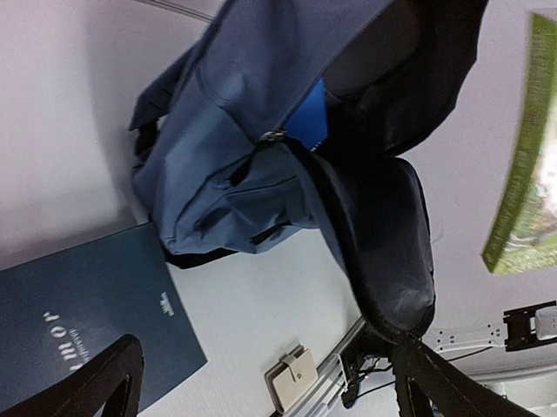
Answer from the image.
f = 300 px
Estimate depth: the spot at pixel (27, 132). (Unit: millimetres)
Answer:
233
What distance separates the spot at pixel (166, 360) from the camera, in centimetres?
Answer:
26.2
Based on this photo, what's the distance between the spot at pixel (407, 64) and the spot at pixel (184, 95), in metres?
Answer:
0.260
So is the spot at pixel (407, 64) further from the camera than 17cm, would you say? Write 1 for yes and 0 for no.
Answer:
1
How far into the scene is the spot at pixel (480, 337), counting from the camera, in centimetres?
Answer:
45.7
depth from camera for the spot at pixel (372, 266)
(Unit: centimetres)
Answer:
19.5
